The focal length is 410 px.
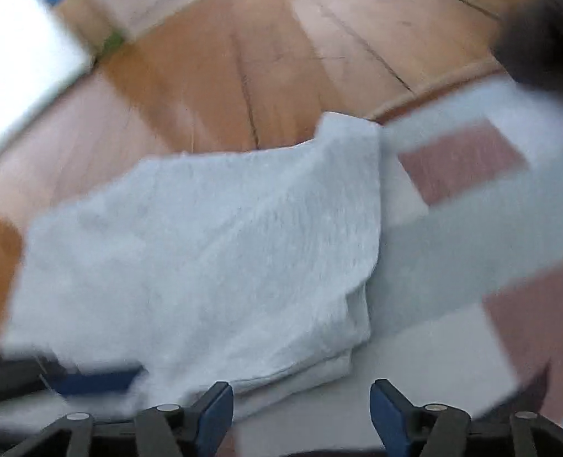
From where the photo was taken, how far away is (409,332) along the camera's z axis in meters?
0.171

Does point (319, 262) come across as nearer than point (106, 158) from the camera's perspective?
Yes

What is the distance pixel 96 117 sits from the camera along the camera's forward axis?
2.379 ft

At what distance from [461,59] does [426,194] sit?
0.156 meters

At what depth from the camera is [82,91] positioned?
1.040m

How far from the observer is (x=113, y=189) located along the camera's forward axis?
42.5 cm

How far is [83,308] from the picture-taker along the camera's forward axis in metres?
0.316

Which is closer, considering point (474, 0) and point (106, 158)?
point (474, 0)

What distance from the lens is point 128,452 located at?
78 mm

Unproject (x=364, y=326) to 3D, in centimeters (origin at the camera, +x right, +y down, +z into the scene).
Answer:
(3.7, 4.4, 18.0)

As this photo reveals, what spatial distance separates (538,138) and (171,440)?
23.3 centimetres

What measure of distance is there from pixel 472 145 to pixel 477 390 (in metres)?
0.144

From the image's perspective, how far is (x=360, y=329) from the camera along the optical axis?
7.07 inches

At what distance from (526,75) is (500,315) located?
179 mm

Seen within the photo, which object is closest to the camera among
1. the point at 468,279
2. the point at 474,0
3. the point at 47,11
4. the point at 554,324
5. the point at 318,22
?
the point at 554,324

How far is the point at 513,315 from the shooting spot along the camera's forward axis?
154 millimetres

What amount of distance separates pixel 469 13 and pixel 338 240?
294 mm

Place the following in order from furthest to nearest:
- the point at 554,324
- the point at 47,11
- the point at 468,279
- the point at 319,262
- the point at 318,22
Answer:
1. the point at 47,11
2. the point at 318,22
3. the point at 319,262
4. the point at 468,279
5. the point at 554,324

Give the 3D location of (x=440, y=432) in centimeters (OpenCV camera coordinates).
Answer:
(3.4, 4.2, 7.5)

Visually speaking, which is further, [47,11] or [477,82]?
[47,11]

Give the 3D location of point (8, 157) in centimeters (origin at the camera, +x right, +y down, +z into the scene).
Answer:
(-92.5, -28.4, 118.6)

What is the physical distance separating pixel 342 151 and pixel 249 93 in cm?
19.9

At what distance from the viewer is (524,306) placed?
15.4 centimetres
